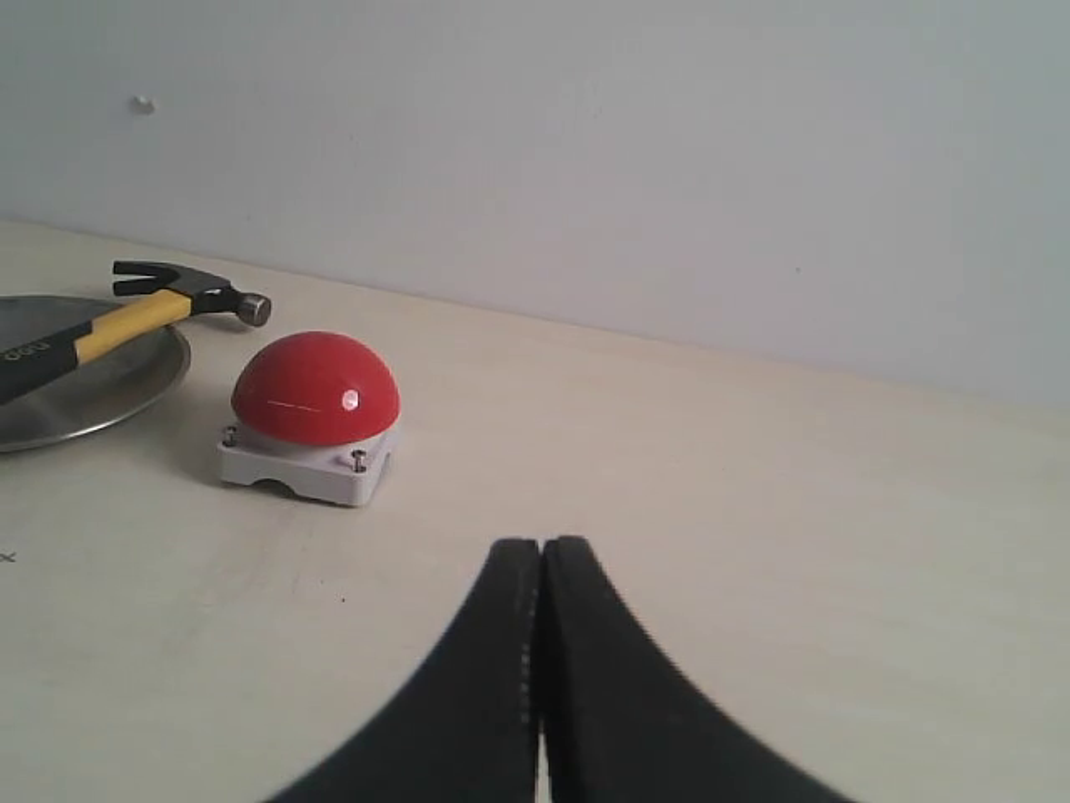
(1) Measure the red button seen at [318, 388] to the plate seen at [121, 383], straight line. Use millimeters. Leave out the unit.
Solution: 153
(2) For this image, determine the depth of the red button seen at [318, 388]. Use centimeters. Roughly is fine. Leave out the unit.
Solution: 43
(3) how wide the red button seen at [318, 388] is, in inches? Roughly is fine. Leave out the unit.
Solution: 3
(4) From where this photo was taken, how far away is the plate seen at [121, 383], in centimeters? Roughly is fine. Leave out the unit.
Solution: 50
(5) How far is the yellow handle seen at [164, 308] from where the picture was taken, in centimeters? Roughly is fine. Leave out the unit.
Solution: 54
